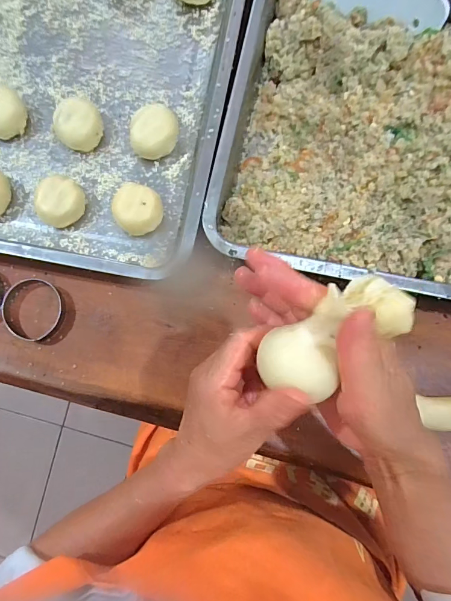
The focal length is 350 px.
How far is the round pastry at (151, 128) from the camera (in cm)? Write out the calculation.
Endpoints: (154, 103), (154, 160)
Actual span ≈ 6.0 cm
Span in pixels = 160 - 103 = 57 px
Depth = focal length * actual span / span in pixels = 350 * 6.0 / 57 = 36.8 cm
